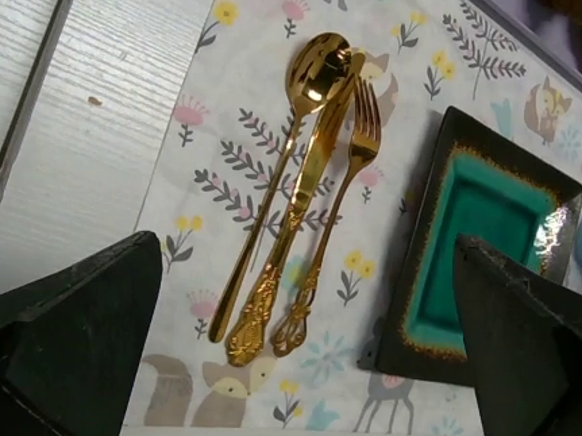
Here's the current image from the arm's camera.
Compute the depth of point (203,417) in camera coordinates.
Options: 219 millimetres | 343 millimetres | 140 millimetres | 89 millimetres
343 millimetres
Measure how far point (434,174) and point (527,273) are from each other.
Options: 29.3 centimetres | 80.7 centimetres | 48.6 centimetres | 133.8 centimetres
29.3 centimetres
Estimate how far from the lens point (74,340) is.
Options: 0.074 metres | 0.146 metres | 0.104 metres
0.104 metres
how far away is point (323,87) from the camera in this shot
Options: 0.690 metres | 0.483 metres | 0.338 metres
0.338 metres
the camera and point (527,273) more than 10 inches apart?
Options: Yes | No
No
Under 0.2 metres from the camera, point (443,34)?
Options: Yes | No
No
